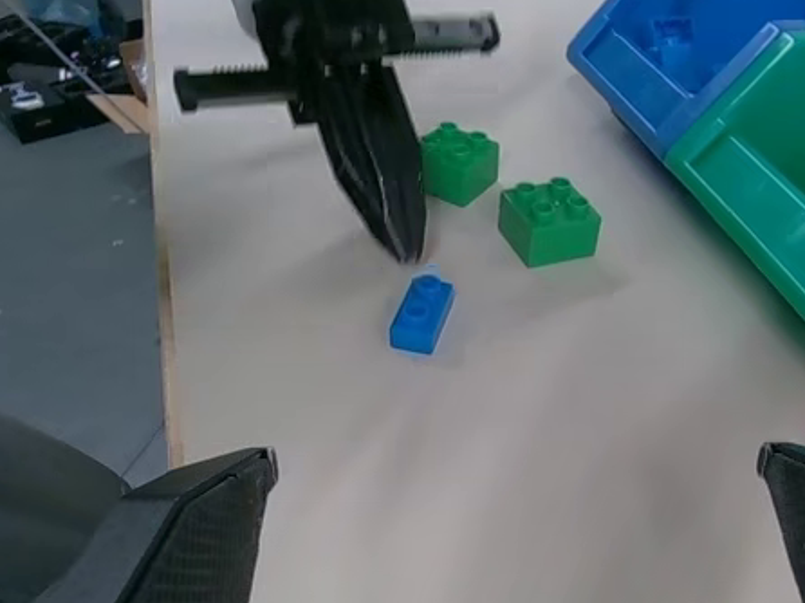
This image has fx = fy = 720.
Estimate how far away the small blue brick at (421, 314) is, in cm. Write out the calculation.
Physical size ≈ 1.6 cm
Endpoints: (400, 306), (442, 323)
Size in pixels = √((442 - 400)² + (323 - 306)²) = 45 px
Distance from the camera = focal length × physical size / size in pixels = 720 × 1.6 / 45 = 25.6 cm
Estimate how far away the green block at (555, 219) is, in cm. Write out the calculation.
Physical size ≈ 4.0 cm
Endpoints: (501, 230), (597, 211)
Size in pixels = √((597 - 501)² + (230 - 211)²) = 98 px
Distance from the camera = focal length × physical size / size in pixels = 720 × 4.0 / 98 = 29.4 cm
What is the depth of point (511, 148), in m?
0.352
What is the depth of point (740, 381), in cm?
24.6
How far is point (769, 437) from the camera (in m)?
0.227
